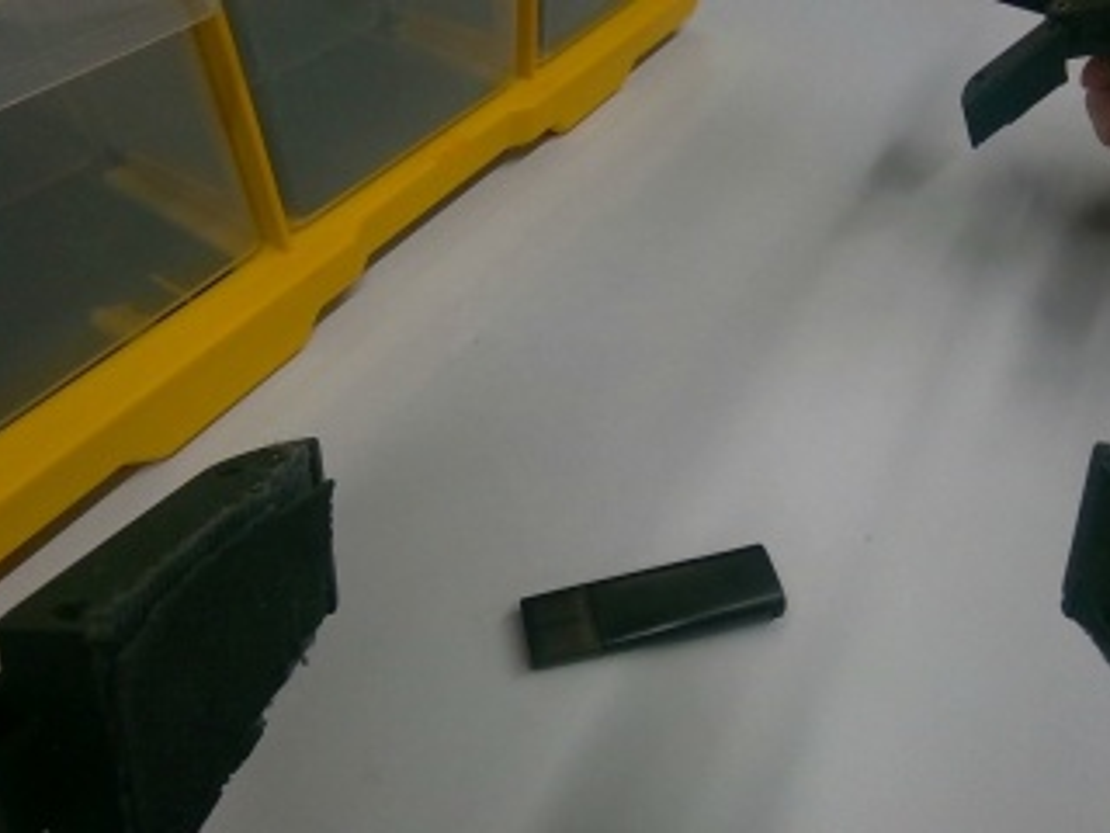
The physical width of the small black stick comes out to 17 millimetres.
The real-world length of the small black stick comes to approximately 61 millimetres.
